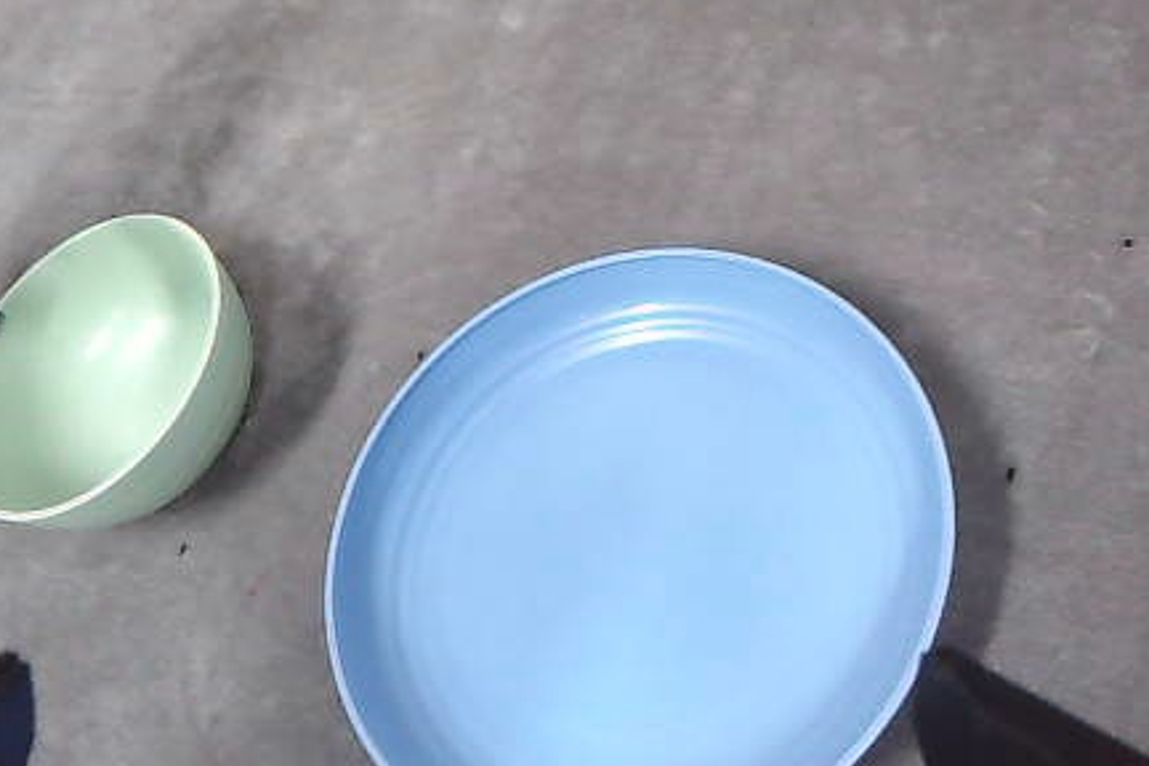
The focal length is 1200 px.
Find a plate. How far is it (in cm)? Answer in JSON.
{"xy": [644, 554], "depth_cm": 37.7}
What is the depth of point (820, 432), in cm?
37.3
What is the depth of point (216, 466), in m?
0.479
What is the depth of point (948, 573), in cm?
31.1
